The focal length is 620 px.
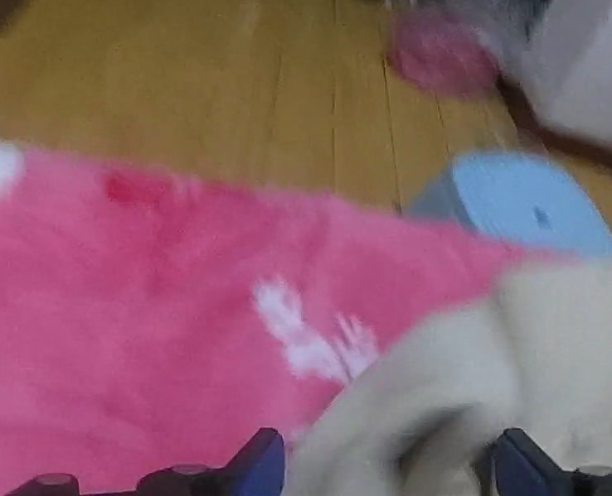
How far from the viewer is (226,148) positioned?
112.0 cm

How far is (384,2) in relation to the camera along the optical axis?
168.3 cm

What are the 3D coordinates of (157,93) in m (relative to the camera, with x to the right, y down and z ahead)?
(-0.300, -0.307, 1.179)

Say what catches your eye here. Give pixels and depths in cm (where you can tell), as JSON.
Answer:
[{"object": "pink floral blanket", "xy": [11, 329], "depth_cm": 25.8}, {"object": "round blue plastic stool", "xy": [516, 202], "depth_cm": 83.4}, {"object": "crumpled cream fleece garment", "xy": [590, 393]}]

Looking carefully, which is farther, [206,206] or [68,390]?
[206,206]

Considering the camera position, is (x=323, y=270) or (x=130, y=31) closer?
(x=323, y=270)

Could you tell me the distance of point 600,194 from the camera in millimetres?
1358

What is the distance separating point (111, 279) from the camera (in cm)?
28.9

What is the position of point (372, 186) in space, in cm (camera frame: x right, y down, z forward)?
(12.4, -11.6, 115.5)

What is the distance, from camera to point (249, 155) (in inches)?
44.28

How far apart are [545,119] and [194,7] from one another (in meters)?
0.90

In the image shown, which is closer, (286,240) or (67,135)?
(286,240)

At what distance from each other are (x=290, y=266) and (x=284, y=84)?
1.04 m

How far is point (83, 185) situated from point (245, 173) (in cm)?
77.1

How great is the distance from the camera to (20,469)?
0.22 meters

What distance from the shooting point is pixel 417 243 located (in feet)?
1.19

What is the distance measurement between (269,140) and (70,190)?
0.87m

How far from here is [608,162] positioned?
141.7 centimetres
